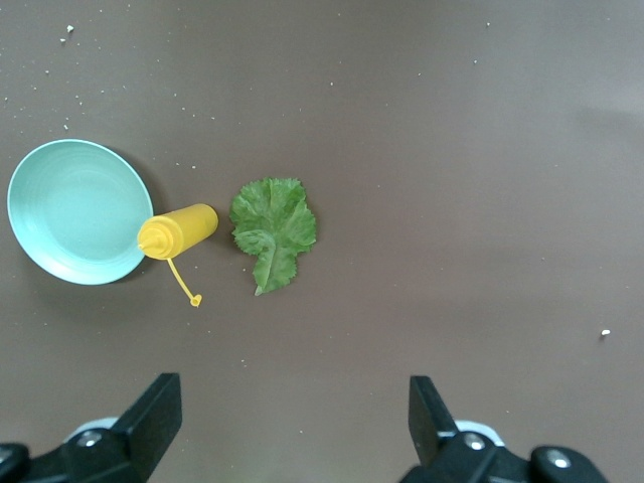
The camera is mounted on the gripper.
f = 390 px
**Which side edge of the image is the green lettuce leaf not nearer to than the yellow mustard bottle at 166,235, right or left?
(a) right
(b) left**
(b)

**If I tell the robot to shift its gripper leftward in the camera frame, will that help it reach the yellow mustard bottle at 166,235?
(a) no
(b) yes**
(b)

